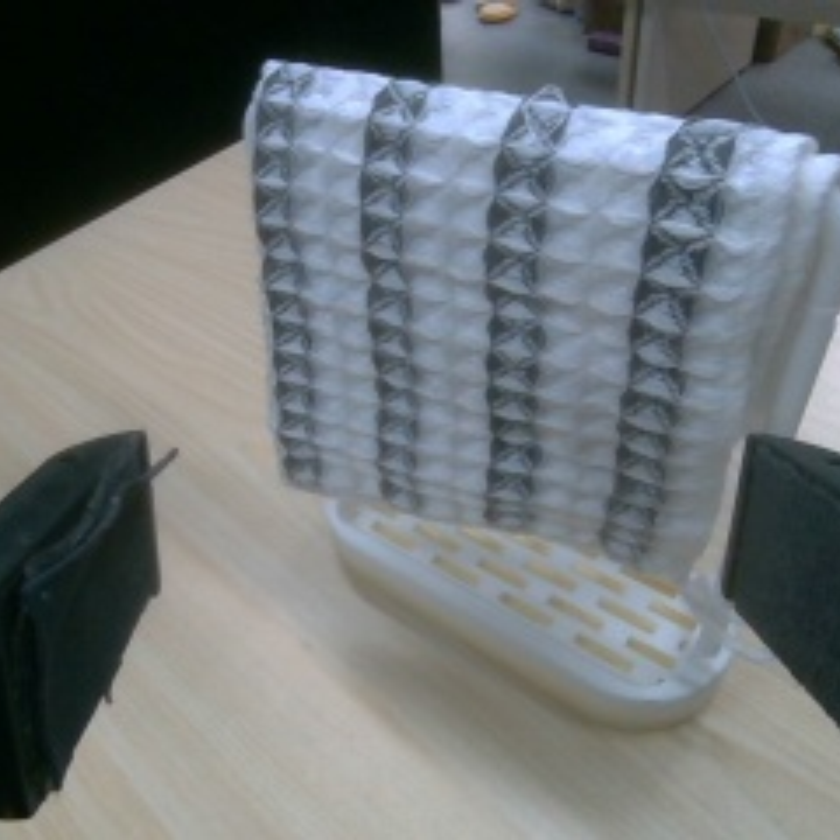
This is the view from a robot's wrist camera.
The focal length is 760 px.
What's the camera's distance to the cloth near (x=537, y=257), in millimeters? 171
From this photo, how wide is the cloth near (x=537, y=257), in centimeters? 13.3
